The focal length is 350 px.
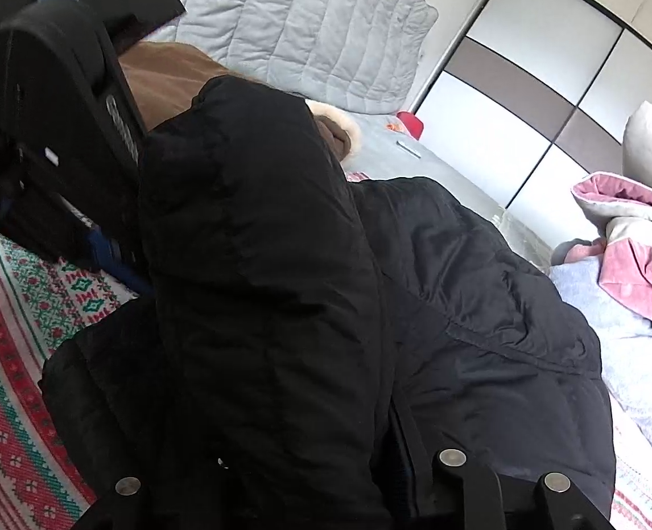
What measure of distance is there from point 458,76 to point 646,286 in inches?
81.60

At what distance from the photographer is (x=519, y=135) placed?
1824 millimetres

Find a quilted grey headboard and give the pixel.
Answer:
(254, 0)

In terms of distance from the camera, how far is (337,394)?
0.252ft

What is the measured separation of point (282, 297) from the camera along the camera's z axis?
8.3 centimetres

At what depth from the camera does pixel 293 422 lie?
0.07 metres

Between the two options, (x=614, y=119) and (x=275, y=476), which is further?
(x=614, y=119)

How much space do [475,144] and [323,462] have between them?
7.498 ft

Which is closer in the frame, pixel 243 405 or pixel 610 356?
pixel 243 405

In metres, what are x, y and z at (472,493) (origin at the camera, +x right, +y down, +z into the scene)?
(0.033, 0.050, 0.062)

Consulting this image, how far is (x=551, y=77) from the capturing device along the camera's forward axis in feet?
5.32

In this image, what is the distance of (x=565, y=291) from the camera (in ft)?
1.43

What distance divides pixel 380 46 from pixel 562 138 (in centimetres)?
134.2

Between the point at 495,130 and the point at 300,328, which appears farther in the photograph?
the point at 495,130

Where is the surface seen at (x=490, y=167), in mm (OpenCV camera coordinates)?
(1002, -625, 1977)

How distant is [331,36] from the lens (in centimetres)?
88.3

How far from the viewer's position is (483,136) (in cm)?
195.8

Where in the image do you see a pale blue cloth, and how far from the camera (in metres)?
(641, 387), 0.339 metres

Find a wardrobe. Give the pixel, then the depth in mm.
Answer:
(567, 74), 1557 mm

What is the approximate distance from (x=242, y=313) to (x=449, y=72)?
7.940ft
